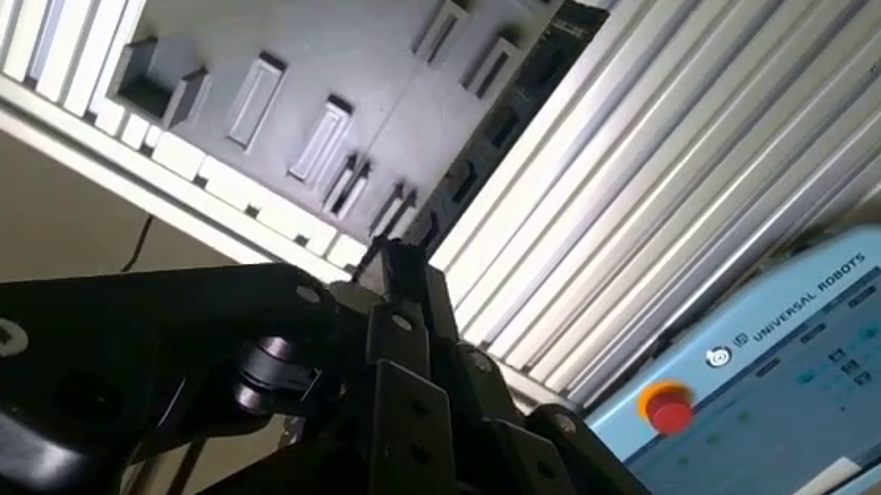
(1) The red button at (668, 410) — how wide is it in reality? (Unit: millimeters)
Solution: The red button at (668, 410): about 29mm.
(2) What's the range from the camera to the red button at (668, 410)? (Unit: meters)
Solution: It's about 0.426m away.
